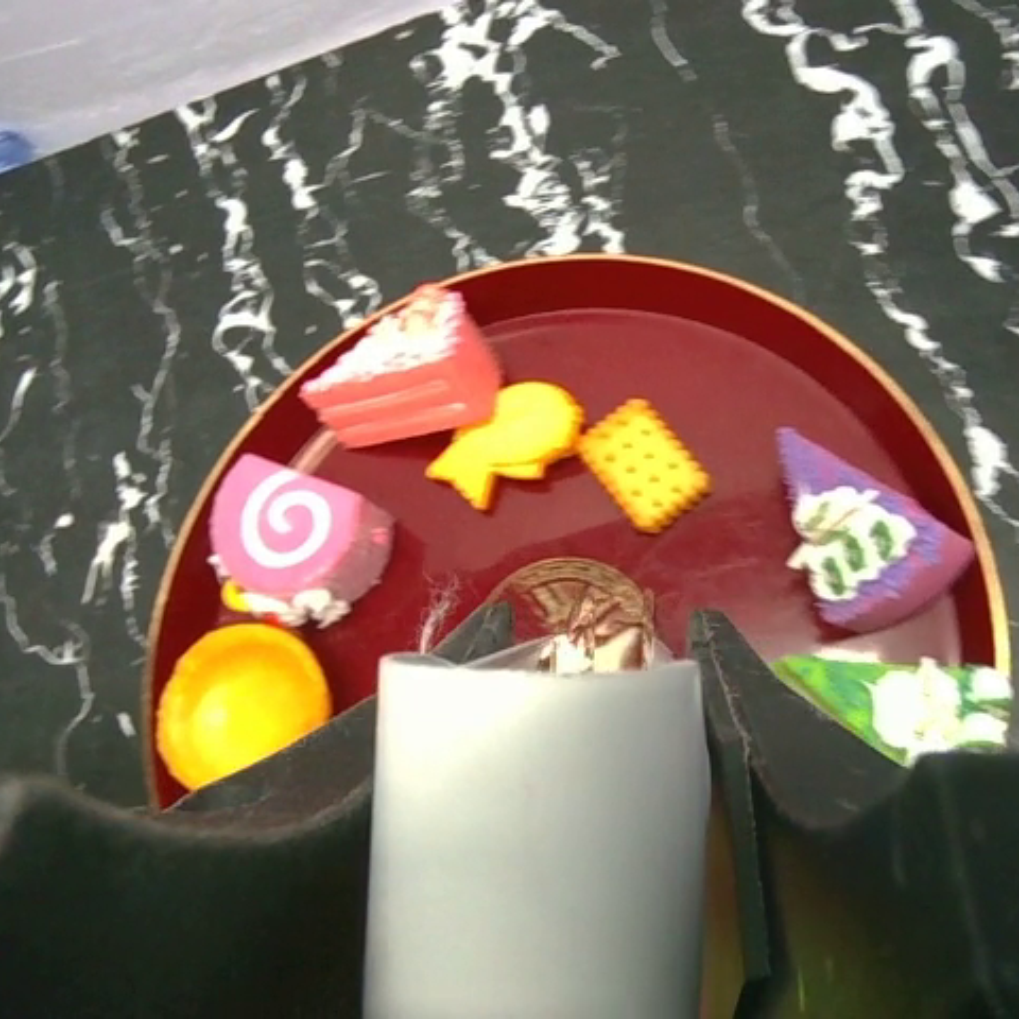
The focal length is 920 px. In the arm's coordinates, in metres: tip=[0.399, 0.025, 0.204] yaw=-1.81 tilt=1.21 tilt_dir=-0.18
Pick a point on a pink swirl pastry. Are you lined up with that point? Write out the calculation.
Pink swirl pastry: at (302, 536)
Going straight down, the gripper lands at: (706, 738)
Error right in the image ≈ -0.138 m
Error up in the image ≈ 0.070 m
Image right, in the arm's axes = (cos(yaw), sin(yaw)) = (cos(-1.81), sin(-1.81)) = (-0.237, -0.972)
Image up, in the arm's axes = (-sin(yaw), cos(yaw)) = (0.972, -0.237)
Move = error right × image right + error up × image up = -0.138 × (-0.237, -0.972) + 0.070 × (0.972, -0.237) = (0.101, 0.118) m
New position = tip + move = (0.399, 0.025) + (0.101, 0.118) = (0.500, 0.143) m
Distance to move = √(0.101² + 0.118²) = 0.155 m
Lined up (within 0.02 m)? 0.155 ≥ 0.02, so no
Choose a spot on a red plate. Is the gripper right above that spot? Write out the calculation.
Red plate: at (627, 327)
Going straight down, the gripper lands at: (706, 738)
Error right in the image ≈ -0.025 m
Error up in the image ≈ 0.163 m
Image right, in the arm's axes = (cos(yaw), sin(yaw)) = (cos(-1.81), sin(-1.81)) = (-0.237, -0.972)
Image up, in the arm's axes = (-sin(yaw), cos(yaw)) = (0.972, -0.237)
Move = error right × image right + error up × image up = -0.025 × (-0.237, -0.972) + 0.163 × (0.972, -0.237) = (0.164, -0.014) m
New position = tip + move = (0.399, 0.025) + (0.164, -0.014) = (0.563, 0.011) m
Distance to move = √(0.164² + (-0.014)²) = 0.165 m
Lined up (within 0.02 m)? 0.165 ≥ 0.02, so no
